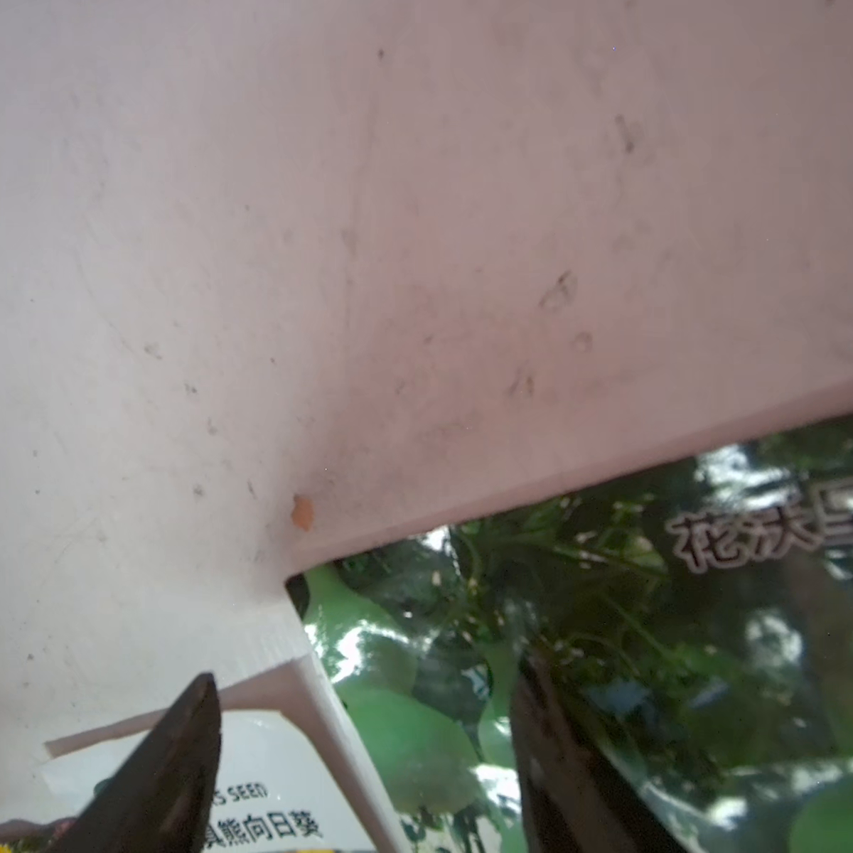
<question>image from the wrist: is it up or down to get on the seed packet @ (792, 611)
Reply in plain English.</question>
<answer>Shift up, then it points at the seed packet @ (792, 611).</answer>
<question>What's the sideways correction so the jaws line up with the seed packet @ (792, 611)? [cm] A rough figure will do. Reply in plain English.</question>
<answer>7 cm right or so.</answer>
